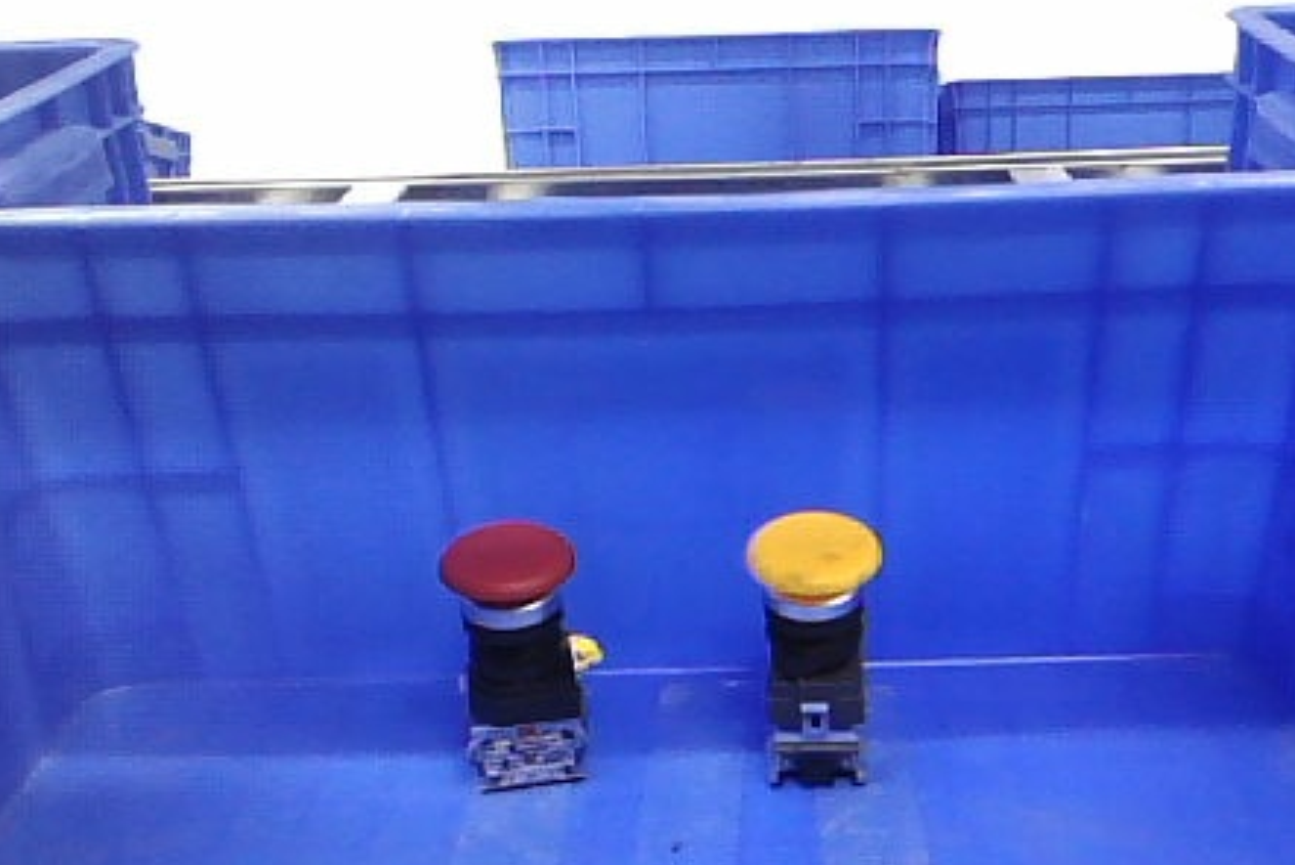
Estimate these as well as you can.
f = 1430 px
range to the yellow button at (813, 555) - 39.4cm
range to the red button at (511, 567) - 39.7cm
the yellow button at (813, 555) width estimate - 3.7cm
